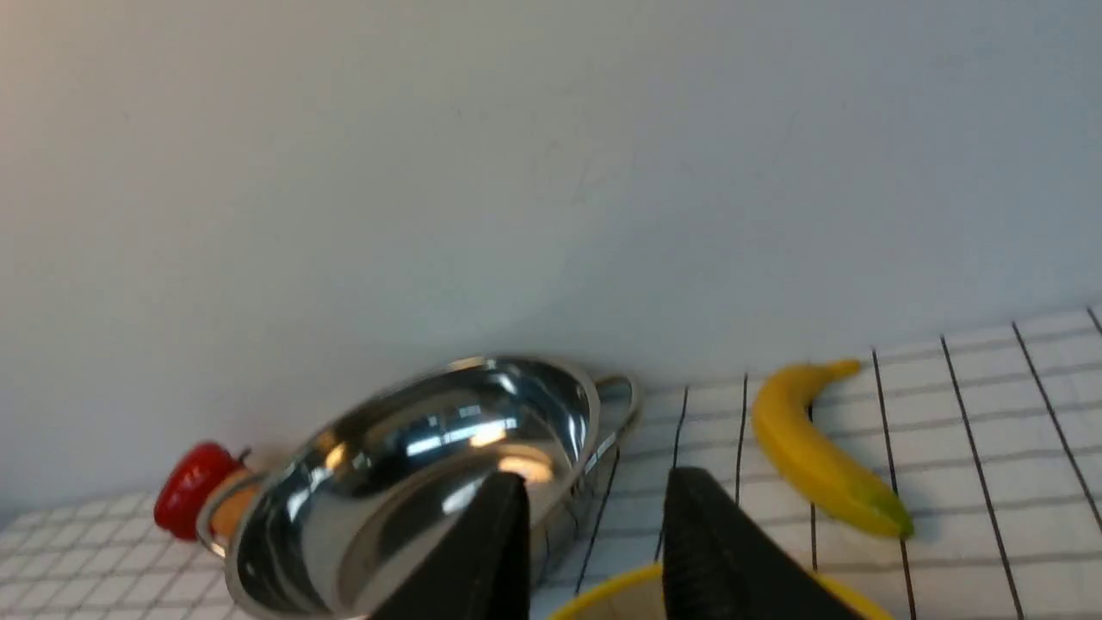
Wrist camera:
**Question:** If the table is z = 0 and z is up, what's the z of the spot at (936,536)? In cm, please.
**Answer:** 0

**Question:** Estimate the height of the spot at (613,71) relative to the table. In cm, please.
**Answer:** 27

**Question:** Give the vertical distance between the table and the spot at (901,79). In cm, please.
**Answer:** 20

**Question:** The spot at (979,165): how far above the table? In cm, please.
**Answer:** 13

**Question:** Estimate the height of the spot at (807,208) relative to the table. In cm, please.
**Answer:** 13

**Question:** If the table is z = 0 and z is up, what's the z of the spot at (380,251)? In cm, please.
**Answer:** 20

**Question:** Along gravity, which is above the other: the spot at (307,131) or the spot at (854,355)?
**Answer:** spot at (307,131)

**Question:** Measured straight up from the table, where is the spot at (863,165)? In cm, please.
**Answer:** 15

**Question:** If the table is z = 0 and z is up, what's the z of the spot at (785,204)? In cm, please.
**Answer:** 14

